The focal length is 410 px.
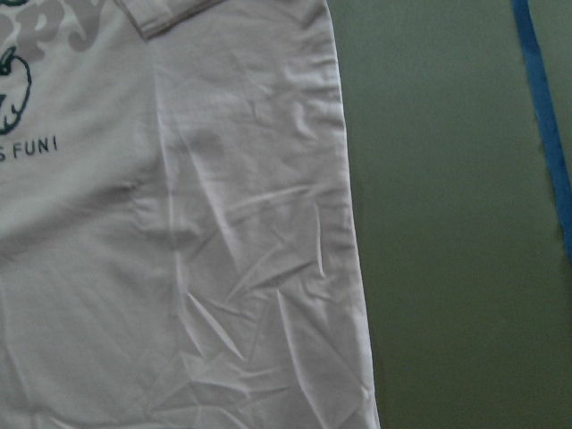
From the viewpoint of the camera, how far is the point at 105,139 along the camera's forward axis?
265 mm

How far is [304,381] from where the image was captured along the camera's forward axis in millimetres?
240

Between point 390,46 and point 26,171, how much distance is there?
0.248m

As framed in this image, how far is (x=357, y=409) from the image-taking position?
0.767ft

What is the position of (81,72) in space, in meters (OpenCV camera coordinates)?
(-0.137, -0.093, 0.275)

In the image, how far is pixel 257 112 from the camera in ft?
0.843

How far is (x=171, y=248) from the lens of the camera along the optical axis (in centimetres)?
25.4

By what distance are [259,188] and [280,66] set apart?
0.252 ft

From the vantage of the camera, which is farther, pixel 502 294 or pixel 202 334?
pixel 202 334

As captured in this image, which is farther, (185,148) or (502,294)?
(185,148)

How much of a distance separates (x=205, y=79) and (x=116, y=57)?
0.208ft

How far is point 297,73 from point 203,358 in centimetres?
18.3

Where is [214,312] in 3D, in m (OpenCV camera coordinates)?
(-0.044, 0.060, 0.250)

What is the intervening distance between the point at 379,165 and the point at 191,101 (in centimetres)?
12.4

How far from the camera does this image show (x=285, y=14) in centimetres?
25.8

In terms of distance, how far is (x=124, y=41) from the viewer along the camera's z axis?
272mm

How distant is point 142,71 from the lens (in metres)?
0.269

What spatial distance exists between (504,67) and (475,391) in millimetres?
184

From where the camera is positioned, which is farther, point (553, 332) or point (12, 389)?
point (12, 389)

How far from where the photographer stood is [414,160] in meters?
0.242

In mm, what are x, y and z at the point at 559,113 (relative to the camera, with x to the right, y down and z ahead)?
(154, -57, 233)
